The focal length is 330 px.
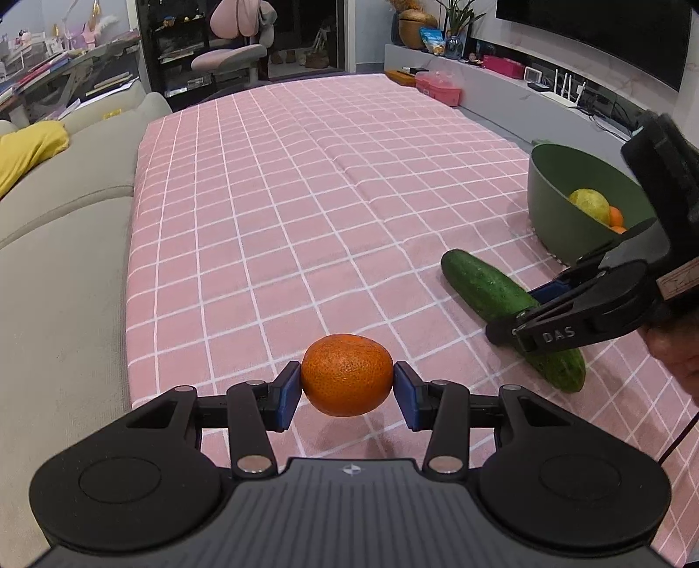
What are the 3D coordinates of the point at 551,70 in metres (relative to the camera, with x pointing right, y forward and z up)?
(1.183, 1.311, 1.310)

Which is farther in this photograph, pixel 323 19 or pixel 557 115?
pixel 323 19

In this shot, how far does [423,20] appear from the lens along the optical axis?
176.7cm

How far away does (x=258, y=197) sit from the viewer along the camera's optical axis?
37.6 centimetres

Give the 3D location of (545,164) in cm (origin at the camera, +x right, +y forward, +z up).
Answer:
(24.2, 33.3, 16.0)

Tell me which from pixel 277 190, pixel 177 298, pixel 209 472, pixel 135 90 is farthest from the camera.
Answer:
pixel 135 90

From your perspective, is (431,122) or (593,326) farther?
(431,122)

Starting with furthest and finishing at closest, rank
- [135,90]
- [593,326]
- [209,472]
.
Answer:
[135,90] > [593,326] > [209,472]

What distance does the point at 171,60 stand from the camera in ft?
5.47

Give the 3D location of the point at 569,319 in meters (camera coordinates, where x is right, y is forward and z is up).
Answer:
(0.106, 0.134, -0.013)

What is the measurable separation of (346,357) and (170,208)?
14.15 inches

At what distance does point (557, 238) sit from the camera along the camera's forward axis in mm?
276

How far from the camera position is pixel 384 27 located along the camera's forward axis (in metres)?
2.21

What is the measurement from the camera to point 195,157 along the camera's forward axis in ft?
1.54

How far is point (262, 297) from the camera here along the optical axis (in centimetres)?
27.5

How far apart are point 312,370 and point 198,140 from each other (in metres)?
0.57

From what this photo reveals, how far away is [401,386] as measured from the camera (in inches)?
5.01

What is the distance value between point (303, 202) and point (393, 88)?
1.913 feet

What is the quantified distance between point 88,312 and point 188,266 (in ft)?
0.43

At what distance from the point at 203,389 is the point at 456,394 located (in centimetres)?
19.2

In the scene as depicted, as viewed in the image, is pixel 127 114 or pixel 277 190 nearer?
pixel 277 190

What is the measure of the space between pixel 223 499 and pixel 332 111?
670 millimetres

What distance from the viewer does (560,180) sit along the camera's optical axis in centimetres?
35.4
